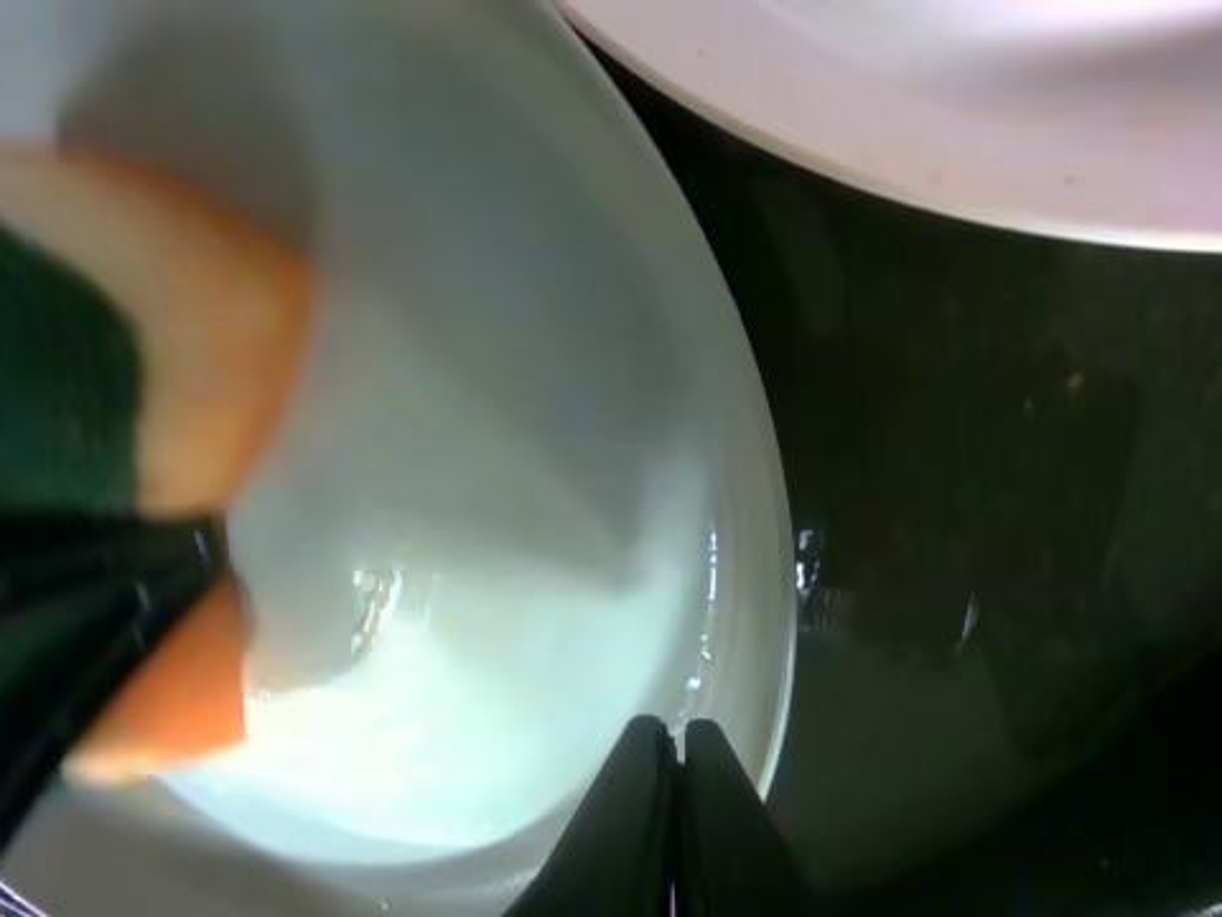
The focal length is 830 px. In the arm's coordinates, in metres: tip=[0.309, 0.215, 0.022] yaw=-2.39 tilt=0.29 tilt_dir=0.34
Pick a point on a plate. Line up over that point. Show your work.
Plate: at (1200, 126)
Going straight down, the gripper lands at: (724, 630)
Offset right in the image ≈ 0.049 m
Offset up in the image ≈ 0.070 m
Image right, in the arm's axes = (cos(yaw), sin(yaw)) = (cos(-2.39), sin(-2.39)) = (-0.731, -0.683)
Image up, in the arm's axes = (-sin(yaw), cos(yaw)) = (0.683, -0.731)
Move = offset right × image right + offset up × image up = 0.049 × (-0.731, -0.683) + 0.070 × (0.683, -0.731) = (0.012, -0.085) m
Target = tip + move = (0.309, 0.215) + (0.012, -0.085) = (0.321, 0.130) m
Distance to move = √(0.012² + (-0.085)²) = 0.086 m
Lined up already (within 0.02 m)? 0.086 ≥ 0.02, so no
